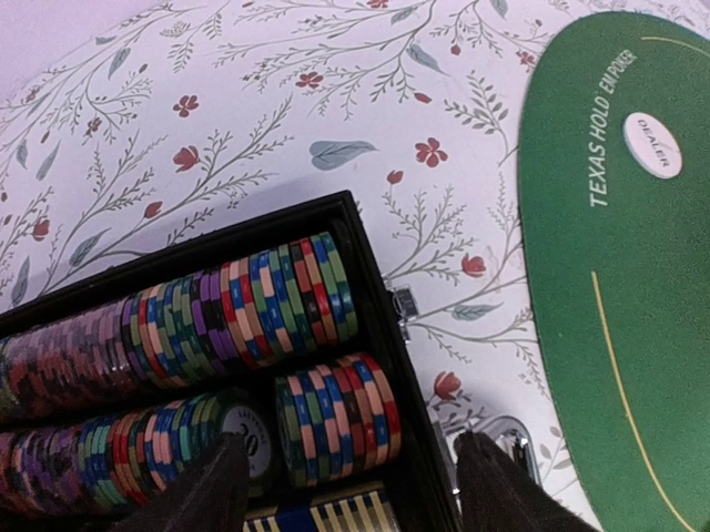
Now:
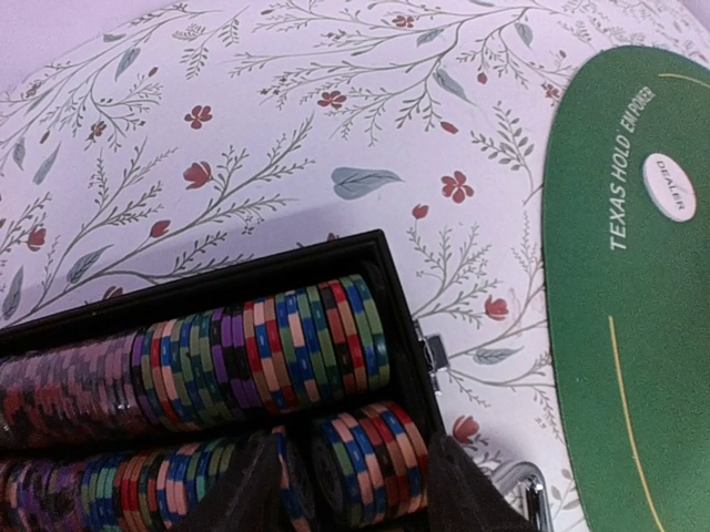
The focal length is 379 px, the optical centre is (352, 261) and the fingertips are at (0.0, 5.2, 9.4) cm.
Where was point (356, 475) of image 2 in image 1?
[323, 422]
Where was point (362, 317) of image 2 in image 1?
[326, 267]
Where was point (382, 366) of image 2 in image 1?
[348, 313]
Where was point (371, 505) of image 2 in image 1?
[337, 455]
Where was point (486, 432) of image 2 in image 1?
[468, 388]
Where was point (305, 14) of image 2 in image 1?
[284, 4]
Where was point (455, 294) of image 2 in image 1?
[431, 253]
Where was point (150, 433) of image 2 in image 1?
[140, 391]
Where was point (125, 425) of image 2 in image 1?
[119, 384]
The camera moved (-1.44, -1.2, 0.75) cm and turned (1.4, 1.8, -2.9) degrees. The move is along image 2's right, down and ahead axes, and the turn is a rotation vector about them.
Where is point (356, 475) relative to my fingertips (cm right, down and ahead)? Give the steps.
In image 1: (323, 422)
Lens distortion: noticeable, but triangulation still works here
Corrected for the turn = (323, 422) rotated by (-1.4, -1.8, 2.9) degrees = (302, 432)
Disparity in x = 302 - 356 = -54 px
Pixels from centre = 302 - 352 = -50 px
Depth = (focal length · move right - pixels from centre · move ahead) / disparity = (379 · (-1.44) - (-50) · 0.75) / (-54) = (-545.76 - (-37.5)) / (-54) = -508.26 / (-54) = 9.4 cm
Right of the camera ≈ 0.1 cm
Down from the camera ≈ 6.0 cm
Offset = (right, down, depth) - fingertips = (0.1, 6.0, 9.4) - (0.0, 5.2, 9.4) = (0.1, 0.8, 0.0) cm
Between the fingers? yes
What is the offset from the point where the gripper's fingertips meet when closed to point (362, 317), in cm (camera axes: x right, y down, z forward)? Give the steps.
In image 1: (326, 267)
Lens distortion: small
Corrected for the turn = (326, 267) rotated by (-1.4, -1.8, 2.9) degrees = (313, 275)
Disparity in x = 313 - 362 = -49 px
Pixels from centre = 313 - 352 = -39 px
Depth = (focal length · move right - pixels from centre · move ahead) / disparity = (379 · (-1.44) - (-39) · 0.75) / (-49) = (-545.76 - (-29.25)) / (-49) = -516.51 / (-49) = 10.5 cm
Right of the camera = (x - centre x) · depth / focal length = (362 - 352) · 10.5 / 379 = 0.3 cm
Down from the camera = (y - centre y) · depth / focal length = (317 - 261) · 10.5 / 379 = 1.6 cm
Offset = (right, down, depth) - fingertips = (0.3, 1.6, 10.5) - (0.0, 5.2, 9.4) = (0.3, -3.6, 1.1) cm
Between the fingers? no
